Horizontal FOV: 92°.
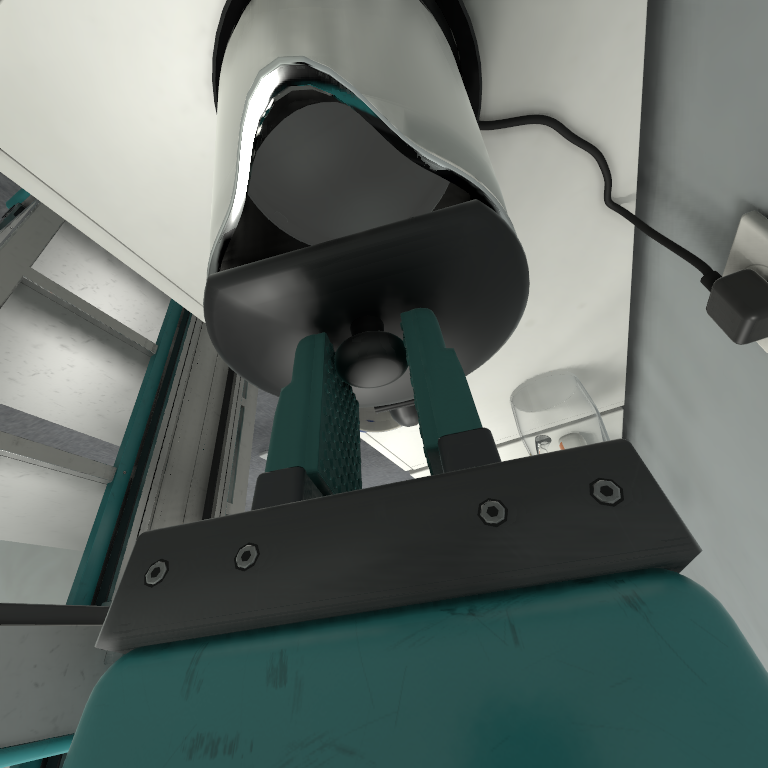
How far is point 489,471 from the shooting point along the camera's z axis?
65mm

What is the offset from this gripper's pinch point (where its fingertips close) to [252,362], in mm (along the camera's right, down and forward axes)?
(-47, -1, 7)

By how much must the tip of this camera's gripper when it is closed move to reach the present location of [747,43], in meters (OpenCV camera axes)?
(0.199, -0.177, 0.069)

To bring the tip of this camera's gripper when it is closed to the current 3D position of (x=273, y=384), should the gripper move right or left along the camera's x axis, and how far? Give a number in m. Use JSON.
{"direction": "left", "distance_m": 0.044}

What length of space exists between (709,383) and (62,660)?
742 millimetres

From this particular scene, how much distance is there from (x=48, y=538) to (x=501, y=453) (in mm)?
936

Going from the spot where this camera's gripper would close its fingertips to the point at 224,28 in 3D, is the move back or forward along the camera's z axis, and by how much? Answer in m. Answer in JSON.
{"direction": "forward", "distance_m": 0.082}

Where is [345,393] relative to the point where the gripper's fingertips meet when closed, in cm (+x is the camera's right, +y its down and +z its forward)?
(-1.0, 1.1, -0.7)

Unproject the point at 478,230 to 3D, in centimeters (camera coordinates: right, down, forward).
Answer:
(2.7, -4.3, 10.4)

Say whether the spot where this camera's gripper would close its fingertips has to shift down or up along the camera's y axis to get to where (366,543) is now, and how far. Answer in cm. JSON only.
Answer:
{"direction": "down", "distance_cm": 3.4}

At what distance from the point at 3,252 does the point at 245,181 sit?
27.64 inches

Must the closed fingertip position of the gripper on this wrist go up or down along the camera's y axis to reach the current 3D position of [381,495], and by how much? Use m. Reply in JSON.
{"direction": "down", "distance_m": 0.028}

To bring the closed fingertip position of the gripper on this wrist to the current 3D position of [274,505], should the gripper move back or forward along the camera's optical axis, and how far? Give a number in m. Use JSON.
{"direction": "back", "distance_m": 0.054}

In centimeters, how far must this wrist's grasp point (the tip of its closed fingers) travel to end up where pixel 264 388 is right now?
5.7

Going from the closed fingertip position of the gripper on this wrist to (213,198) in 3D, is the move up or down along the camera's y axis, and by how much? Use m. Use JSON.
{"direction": "up", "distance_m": 0.062}

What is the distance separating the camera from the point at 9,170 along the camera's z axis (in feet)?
0.911

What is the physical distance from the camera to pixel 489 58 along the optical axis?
0.834 ft

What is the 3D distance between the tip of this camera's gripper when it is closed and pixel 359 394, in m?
0.039

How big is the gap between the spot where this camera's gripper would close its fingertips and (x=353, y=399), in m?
0.016

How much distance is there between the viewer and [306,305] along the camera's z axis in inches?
4.58
